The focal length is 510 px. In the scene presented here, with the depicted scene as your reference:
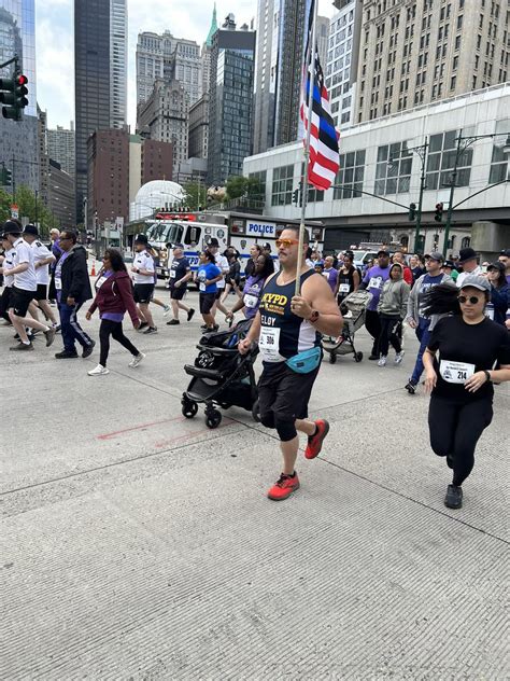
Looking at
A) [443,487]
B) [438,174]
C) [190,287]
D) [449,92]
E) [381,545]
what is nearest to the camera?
[381,545]

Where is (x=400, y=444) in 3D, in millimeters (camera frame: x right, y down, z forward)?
(1407, 1002, 4957)

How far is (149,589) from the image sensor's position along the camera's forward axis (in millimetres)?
2678

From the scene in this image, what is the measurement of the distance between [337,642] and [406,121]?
172 ft

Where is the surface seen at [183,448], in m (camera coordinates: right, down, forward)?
(-0.64, 0.97, 4.59)

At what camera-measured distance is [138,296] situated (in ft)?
34.5

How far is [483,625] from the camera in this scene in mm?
2541

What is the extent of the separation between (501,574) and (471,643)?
678 mm

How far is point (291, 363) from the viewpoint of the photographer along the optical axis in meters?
3.56

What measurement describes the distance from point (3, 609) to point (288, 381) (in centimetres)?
209

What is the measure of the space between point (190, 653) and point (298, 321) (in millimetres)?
2104

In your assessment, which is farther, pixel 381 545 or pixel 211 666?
pixel 381 545

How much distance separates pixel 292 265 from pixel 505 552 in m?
2.31

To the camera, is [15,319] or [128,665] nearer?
[128,665]

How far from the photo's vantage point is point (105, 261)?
7000 mm

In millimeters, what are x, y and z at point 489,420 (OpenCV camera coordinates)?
(1667, 571, 3658)

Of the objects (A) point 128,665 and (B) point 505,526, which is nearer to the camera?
(A) point 128,665

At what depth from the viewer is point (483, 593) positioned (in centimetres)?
279

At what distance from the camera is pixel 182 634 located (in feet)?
7.81

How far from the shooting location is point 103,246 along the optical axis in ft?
176

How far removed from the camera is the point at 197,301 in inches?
680

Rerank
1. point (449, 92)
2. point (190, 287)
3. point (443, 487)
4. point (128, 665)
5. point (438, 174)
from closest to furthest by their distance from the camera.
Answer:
point (128, 665) → point (443, 487) → point (190, 287) → point (438, 174) → point (449, 92)

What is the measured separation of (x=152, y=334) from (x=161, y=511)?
706cm
